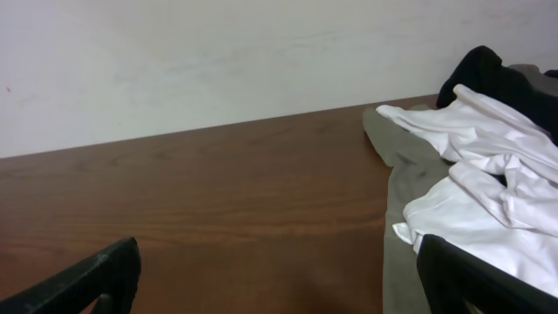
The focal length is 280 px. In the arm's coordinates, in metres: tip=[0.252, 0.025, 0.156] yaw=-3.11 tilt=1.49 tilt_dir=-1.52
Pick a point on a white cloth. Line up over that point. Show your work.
White cloth: pixel (479, 133)
Where the gripper would land: below the image
Offset right in the image ≈ 0.233 m
Offset up in the image ≈ 0.258 m
Image right, in the arm's axes = (cos(yaw), sin(yaw)) = (cos(-3.11), sin(-3.11)) = (-1.000, -0.032)
Image up, in the arm's axes = (-sin(yaw), cos(yaw)) = (0.032, -1.000)
Move = offset right × image right + offset up × image up = 0.233 × (-1.000, -0.032) + 0.258 × (0.032, -1.000) = (-0.225, -0.265) m
New position = tip + move = (0.252, 0.025) + (-0.225, -0.265) = (0.027, -0.240) m
Length of the move = √((-0.225)² + (-0.265)²) = 0.348 m
Lined up before moving (within 0.02 m)? 0.348 ≥ 0.02, so no
